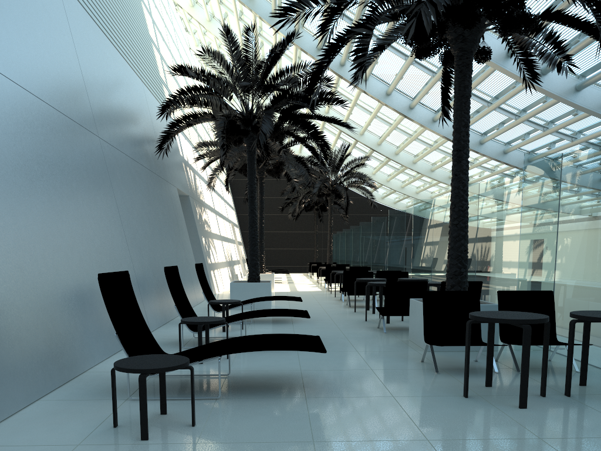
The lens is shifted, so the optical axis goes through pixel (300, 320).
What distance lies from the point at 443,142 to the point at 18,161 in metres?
17.9

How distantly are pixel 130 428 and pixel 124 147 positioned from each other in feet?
24.5

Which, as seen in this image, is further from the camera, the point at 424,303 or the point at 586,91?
the point at 586,91

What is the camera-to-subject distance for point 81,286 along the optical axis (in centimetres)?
622

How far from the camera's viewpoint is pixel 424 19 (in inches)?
215

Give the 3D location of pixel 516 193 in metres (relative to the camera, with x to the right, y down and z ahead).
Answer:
(3.40, -2.01, 8.07)

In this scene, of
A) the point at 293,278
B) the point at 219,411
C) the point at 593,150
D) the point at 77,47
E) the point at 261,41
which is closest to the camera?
the point at 219,411

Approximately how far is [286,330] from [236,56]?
6632 millimetres

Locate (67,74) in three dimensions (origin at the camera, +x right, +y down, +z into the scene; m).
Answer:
(-3.40, -3.59, 7.45)

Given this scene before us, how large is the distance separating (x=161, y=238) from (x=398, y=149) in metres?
16.0

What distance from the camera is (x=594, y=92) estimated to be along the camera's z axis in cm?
1258

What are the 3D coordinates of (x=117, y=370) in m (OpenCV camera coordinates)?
(-1.32, 0.36, 3.71)

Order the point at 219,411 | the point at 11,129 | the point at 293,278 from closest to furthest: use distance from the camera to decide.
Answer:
1. the point at 219,411
2. the point at 11,129
3. the point at 293,278

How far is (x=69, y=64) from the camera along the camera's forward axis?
25.1 ft

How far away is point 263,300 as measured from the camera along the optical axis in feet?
32.3

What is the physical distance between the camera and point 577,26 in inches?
280

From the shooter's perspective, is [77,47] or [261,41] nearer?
[77,47]

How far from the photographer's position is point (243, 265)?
32.8m

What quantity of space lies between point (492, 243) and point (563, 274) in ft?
7.81

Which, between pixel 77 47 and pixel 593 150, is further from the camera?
pixel 77 47

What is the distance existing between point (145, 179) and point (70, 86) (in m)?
3.41

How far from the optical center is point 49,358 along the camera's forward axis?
505 cm

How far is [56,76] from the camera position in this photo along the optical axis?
23.0 feet
